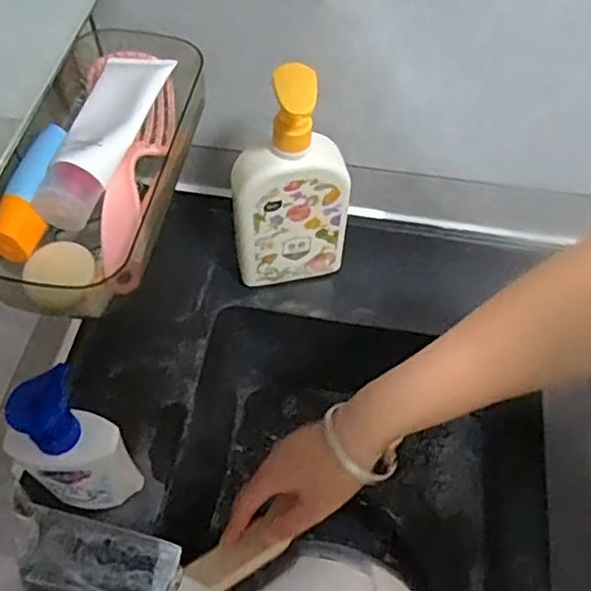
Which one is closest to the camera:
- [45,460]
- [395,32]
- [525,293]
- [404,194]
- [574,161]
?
[525,293]

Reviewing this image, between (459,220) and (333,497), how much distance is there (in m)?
0.359

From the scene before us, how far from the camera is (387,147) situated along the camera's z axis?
0.616 metres

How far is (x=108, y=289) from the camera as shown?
1.444 ft

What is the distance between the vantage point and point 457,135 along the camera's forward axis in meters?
0.594

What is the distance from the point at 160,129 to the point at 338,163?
0.148 meters

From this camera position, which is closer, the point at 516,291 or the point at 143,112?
the point at 516,291

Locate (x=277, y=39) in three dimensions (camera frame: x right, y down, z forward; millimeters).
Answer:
(-15, -213, 538)

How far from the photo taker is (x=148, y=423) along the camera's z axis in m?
0.574

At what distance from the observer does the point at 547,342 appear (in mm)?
393

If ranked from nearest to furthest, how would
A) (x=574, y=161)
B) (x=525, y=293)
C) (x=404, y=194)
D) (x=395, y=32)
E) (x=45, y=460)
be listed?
(x=525, y=293)
(x=45, y=460)
(x=395, y=32)
(x=574, y=161)
(x=404, y=194)

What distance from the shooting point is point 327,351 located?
26.01 inches

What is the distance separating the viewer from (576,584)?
57.9cm

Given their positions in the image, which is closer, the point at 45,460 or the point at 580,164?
the point at 45,460

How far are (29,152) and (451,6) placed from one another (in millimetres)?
334

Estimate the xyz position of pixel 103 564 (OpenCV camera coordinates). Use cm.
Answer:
(-11.2, 15.7, 38.1)

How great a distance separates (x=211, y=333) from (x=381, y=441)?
0.799 feet

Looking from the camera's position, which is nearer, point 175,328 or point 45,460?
point 45,460

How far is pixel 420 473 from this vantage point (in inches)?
25.97

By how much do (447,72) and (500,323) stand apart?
246 mm

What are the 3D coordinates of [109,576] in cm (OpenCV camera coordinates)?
(-10.7, 16.2, 37.7)

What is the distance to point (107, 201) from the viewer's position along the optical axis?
1.549 ft

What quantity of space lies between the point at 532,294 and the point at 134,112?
304 mm
